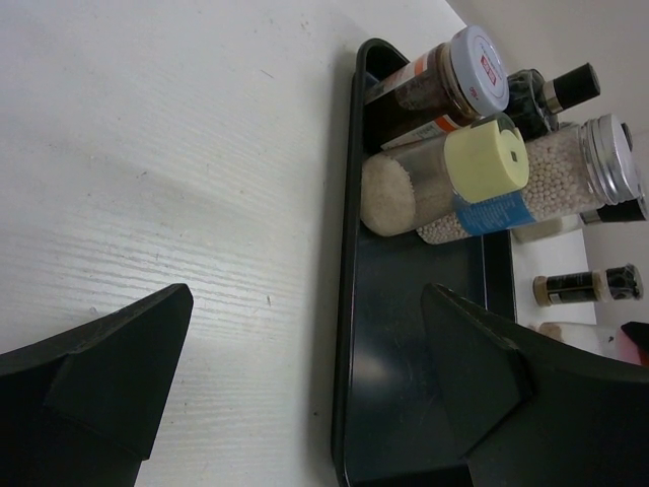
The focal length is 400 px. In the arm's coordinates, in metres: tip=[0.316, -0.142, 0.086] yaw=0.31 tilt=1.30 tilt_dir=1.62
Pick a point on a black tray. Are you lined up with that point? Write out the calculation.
Black tray: at (390, 430)
Where the gripper would land if it went straight down: (208, 315)
Error right in the picture ≈ 0.144 m
Error up in the picture ≈ -0.066 m
Picture right, in the arm's axes = (cos(yaw), sin(yaw)) = (cos(0.31), sin(0.31)) = (0.952, 0.305)
Picture up, in the arm's axes = (-sin(yaw), cos(yaw)) = (-0.305, 0.952)
Move = error right × picture right + error up × picture up = 0.144 × (0.952, 0.305) + (-0.066) × (-0.305, 0.952) = (0.157, -0.019) m
Goal = tip + move = (0.316, -0.142) + (0.157, -0.019) = (0.473, -0.161) m
Length of the move = √(0.157² + (-0.019)²) = 0.158 m
Lined up (within 0.02 m)? 0.158 ≥ 0.02, so no
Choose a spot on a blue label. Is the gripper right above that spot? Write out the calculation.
Blue label: at (505, 212)
Where the gripper would land if it went straight down: (208, 315)
Error right in the picture ≈ 0.184 m
Error up in the picture ≈ 0.083 m
Picture right, in the arm's axes = (cos(yaw), sin(yaw)) = (cos(0.31), sin(0.31)) = (0.952, 0.305)
Picture up, in the arm's axes = (-sin(yaw), cos(yaw)) = (-0.305, 0.952)
Move = error right × picture right + error up × picture up = 0.184 × (0.952, 0.305) + 0.083 × (-0.305, 0.952) = (0.150, 0.135) m
Goal = tip + move = (0.316, -0.142) + (0.150, 0.135) = (0.466, -0.007) m
Length of the move = √(0.150² + 0.135²) = 0.202 m
Lined up (within 0.02 m)? 0.202 ≥ 0.02, so no
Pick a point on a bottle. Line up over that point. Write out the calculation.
Bottle: at (453, 85)
Where the gripper would land if it went straight down: (208, 315)
Error right in the picture ≈ 0.116 m
Error up in the picture ≈ 0.152 m
Picture right, in the arm's axes = (cos(yaw), sin(yaw)) = (cos(0.31), sin(0.31)) = (0.952, 0.305)
Picture up, in the arm's axes = (-sin(yaw), cos(yaw)) = (-0.305, 0.952)
Move = error right × picture right + error up × picture up = 0.116 × (0.952, 0.305) + 0.152 × (-0.305, 0.952) = (0.064, 0.180) m
Goal = tip + move = (0.316, -0.142) + (0.064, 0.180) = (0.380, 0.038) m
Length of the move = √(0.064² + 0.180²) = 0.191 m
Already lined up (within 0.02 m)? 0.191 ≥ 0.02, so no
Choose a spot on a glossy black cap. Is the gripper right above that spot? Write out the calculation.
Glossy black cap: at (578, 86)
Where the gripper would land if it went straight down: (208, 315)
Error right in the picture ≈ 0.194 m
Error up in the picture ≈ 0.164 m
Picture right, in the arm's axes = (cos(yaw), sin(yaw)) = (cos(0.31), sin(0.31)) = (0.952, 0.305)
Picture up, in the arm's axes = (-sin(yaw), cos(yaw)) = (-0.305, 0.952)
Move = error right × picture right + error up × picture up = 0.194 × (0.952, 0.305) + 0.164 × (-0.305, 0.952) = (0.135, 0.215) m
Goal = tip + move = (0.316, -0.142) + (0.135, 0.215) = (0.451, 0.073) m
Length of the move = √(0.135² + 0.215²) = 0.254 m
Lined up (within 0.02 m)? 0.254 ≥ 0.02, so no
